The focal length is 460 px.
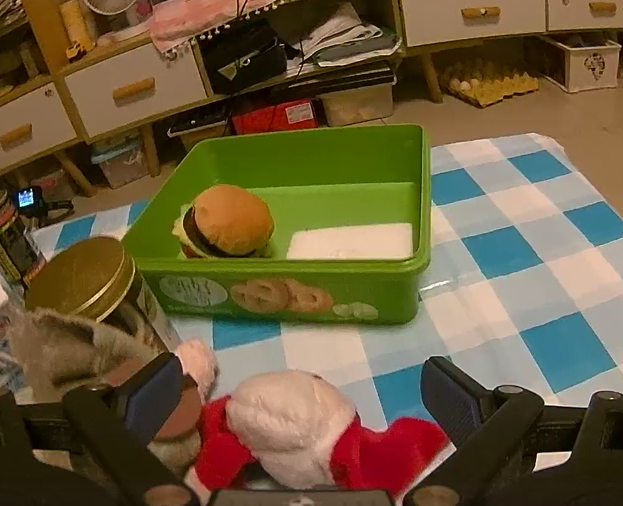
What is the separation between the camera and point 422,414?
26.5 centimetres

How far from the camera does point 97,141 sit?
1197 millimetres

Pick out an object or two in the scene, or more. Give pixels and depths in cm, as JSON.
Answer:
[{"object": "green bin", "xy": [297, 300], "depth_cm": 32.7}, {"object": "blue checked cloth", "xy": [572, 260], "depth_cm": 33.5}, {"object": "red suit", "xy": [297, 429], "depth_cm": 20.6}, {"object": "white sponge", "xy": [351, 241], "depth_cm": 35.1}, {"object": "burger plush", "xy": [227, 220], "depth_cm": 35.4}]

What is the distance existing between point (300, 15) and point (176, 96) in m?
0.413

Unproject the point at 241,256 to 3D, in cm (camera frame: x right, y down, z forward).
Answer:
(-5.7, 0.2, 37.1)

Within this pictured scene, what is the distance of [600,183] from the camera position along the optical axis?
0.893m

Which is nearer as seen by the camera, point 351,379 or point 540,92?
point 351,379

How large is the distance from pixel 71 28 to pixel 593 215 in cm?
133.8

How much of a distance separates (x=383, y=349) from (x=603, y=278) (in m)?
0.190

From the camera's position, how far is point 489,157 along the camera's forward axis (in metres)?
0.476

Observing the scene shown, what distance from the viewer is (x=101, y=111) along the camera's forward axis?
1109 mm

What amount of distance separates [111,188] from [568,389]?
1.333 m

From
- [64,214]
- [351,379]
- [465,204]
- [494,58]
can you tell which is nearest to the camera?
[351,379]

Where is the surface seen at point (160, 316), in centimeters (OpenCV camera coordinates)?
(-10.7, 4.5, 30.9)

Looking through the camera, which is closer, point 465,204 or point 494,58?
point 465,204

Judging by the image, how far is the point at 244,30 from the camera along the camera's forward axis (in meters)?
1.066

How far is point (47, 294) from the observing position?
26.3 centimetres

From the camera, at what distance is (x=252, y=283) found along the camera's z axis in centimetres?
32.5
